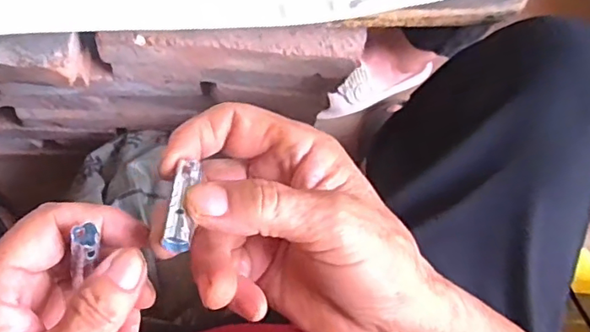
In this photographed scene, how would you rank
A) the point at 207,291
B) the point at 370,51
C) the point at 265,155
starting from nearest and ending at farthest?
the point at 207,291
the point at 265,155
the point at 370,51

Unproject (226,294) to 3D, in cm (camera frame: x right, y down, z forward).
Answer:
(-2.6, 4.8, 19.7)

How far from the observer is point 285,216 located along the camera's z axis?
203 millimetres

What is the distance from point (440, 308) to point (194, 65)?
343 mm

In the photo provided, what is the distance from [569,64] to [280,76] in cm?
23.2

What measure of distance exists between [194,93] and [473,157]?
12.05 inches

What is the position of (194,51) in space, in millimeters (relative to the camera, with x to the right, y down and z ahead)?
(-91, -100, 475)

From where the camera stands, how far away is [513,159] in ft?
1.372

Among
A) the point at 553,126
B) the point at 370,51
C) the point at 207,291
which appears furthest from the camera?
the point at 370,51

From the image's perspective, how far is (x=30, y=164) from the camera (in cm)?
82.3

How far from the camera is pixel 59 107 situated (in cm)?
61.6

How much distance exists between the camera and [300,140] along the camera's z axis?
0.766 ft

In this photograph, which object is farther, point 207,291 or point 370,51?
point 370,51

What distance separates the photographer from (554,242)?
437 mm

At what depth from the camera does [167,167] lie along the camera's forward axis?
21.4cm

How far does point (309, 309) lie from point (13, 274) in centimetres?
12.8

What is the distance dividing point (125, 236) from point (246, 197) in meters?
0.053

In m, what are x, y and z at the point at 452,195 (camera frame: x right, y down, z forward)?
(0.107, 0.023, 0.416)

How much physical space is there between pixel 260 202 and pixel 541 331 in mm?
304

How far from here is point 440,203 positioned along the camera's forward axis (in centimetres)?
41.9

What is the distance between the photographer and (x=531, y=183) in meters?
0.425

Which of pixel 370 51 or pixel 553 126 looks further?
pixel 370 51
